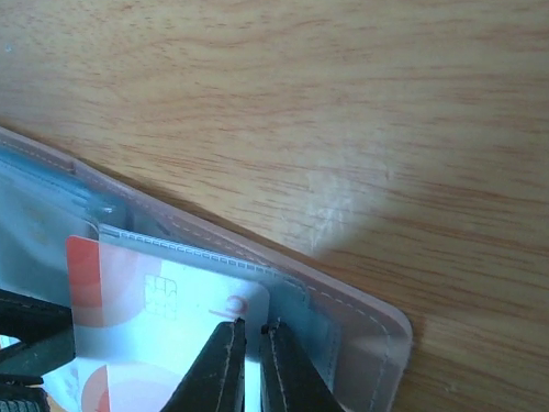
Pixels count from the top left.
Input: Which has the larger distance to the camera, the spot at pixel (215, 112) or the spot at pixel (472, 123)?
Output: The spot at pixel (215, 112).
Input: Which has the larger distance to the camera, the red card seen at (149, 303) or the spot at pixel (395, 9)?
Output: The red card seen at (149, 303).
Input: Which has the larger distance to the camera, the spot at pixel (254, 366) or the spot at pixel (324, 92)?
Output: The spot at pixel (254, 366).
Input: Which has the larger distance to the camera, the spot at pixel (357, 278) or the spot at pixel (13, 253)?
Output: The spot at pixel (13, 253).
Input: What distance separates the spot at pixel (395, 9) from the red card seen at (149, 303), in centimetres?
Output: 8.2 cm.
